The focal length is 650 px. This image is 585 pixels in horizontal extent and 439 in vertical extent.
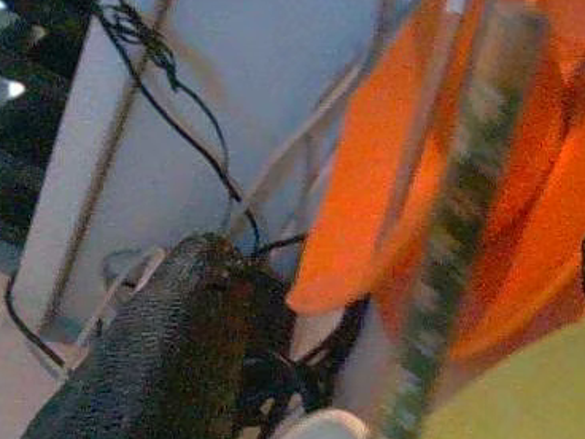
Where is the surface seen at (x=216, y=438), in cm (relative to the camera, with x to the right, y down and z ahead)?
(-1.0, 2.8, 8.4)

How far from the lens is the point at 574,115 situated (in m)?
0.239

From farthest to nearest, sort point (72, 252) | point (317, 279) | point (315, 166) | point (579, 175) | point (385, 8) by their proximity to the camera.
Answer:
point (72, 252) > point (315, 166) > point (385, 8) > point (317, 279) > point (579, 175)

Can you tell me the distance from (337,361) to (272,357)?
0.127 ft

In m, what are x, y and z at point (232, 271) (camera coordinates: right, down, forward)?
(-0.008, 0.008, 0.095)

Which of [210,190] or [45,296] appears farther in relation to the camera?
[45,296]

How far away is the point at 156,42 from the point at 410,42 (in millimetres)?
160

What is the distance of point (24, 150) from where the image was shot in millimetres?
595

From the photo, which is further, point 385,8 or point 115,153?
point 115,153

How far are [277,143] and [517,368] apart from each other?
343mm

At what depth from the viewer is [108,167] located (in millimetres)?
550

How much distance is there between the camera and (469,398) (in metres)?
0.200

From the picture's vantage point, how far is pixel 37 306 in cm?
65.9

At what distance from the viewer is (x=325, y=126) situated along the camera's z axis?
0.479 metres

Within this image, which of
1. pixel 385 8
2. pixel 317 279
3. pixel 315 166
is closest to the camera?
pixel 317 279

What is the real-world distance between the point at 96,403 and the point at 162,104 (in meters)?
0.448

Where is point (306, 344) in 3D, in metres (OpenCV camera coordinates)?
(0.010, 0.087, 0.443)

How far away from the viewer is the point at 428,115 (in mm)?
265

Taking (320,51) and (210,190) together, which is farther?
(210,190)

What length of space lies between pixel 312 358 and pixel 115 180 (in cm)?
25.7

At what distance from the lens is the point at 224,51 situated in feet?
1.512

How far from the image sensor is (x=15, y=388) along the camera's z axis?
631 mm

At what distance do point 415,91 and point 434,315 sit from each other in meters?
0.262
